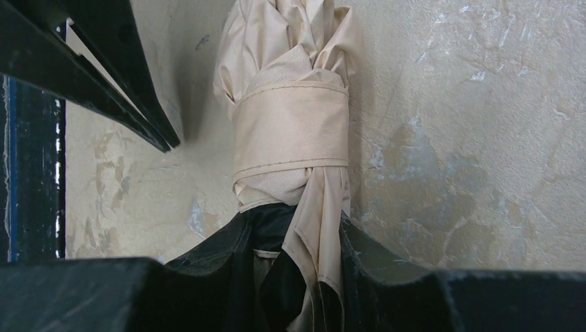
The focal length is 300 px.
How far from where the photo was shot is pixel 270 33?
107 millimetres

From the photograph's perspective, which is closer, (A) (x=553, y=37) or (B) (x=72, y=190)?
(A) (x=553, y=37)

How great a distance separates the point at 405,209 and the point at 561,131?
68 mm

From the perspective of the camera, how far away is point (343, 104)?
11.4 centimetres

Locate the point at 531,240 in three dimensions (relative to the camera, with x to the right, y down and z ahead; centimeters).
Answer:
(9.6, 2.9, 12.3)

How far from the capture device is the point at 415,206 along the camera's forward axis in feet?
0.46

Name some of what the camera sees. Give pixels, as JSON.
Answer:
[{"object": "band", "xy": [290, 132]}]

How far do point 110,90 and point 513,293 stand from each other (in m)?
0.14

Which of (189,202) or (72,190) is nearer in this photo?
(189,202)

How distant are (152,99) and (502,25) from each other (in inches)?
6.23

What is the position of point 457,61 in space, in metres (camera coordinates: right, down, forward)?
(0.070, -0.048, 0.131)

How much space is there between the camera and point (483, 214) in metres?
0.13

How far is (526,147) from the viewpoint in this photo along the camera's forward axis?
0.12 meters

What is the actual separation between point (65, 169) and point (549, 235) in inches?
12.67

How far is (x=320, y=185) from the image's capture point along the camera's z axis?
10.4 cm

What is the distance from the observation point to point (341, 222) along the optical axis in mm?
108

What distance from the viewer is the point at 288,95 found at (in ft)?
0.35

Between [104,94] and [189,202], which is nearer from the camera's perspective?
[104,94]
